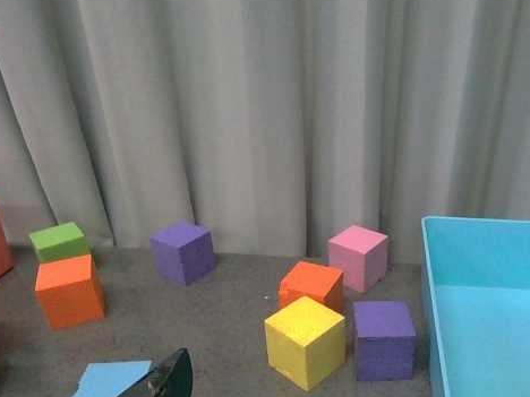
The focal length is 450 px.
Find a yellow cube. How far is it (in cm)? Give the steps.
Position in the image: (306, 333)
Endpoints: (272, 316), (340, 365)
Span in the image = √((340 - 272)² + (365 - 316)²) = 84 px
True span ≈ 9.0 cm
Distance from the camera = focal length · true span / span in the image = 450 · 9.0 / 84 = 48.2 cm
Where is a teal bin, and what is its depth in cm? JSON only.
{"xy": [518, 293], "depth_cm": 60.6}
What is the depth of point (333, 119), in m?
0.600
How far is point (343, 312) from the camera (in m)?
0.571
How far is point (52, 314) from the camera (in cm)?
53.3
